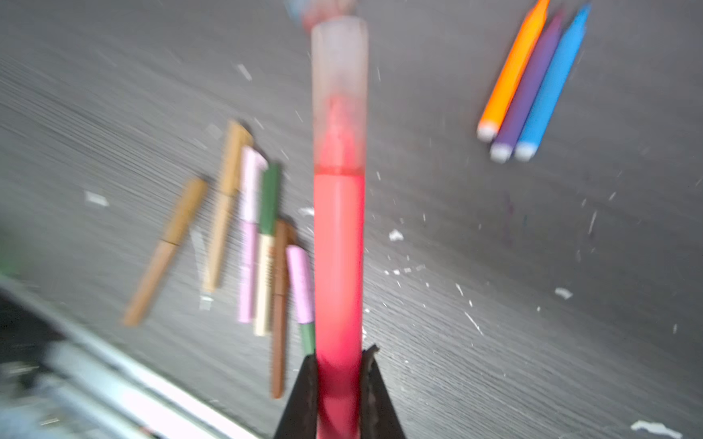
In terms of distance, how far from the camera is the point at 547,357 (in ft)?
0.727

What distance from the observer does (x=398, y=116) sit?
0.231 metres

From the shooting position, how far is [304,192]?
233 millimetres

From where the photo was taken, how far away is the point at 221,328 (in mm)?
234

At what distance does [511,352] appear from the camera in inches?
8.77

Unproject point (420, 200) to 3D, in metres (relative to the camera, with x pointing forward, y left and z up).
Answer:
(0.229, -0.057, 0.015)

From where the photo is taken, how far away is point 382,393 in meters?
0.073

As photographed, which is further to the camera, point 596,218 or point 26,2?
point 26,2

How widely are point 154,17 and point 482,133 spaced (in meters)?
0.315

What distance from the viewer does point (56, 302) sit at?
0.794 ft

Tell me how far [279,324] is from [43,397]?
235mm

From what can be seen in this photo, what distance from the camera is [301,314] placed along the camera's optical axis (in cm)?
21.6

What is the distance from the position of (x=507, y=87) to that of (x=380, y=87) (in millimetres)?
99

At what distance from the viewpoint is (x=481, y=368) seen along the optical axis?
8.80 inches

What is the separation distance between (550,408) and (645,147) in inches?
8.12

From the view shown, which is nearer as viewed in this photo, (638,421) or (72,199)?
(638,421)

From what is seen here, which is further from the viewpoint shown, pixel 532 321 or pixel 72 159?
pixel 72 159

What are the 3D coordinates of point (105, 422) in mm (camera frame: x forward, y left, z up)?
(233, 220, -170)

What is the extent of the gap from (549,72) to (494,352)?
21.0 centimetres

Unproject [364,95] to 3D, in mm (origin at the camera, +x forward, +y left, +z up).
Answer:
(74, -3, 32)

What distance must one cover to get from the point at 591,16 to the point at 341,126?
285mm
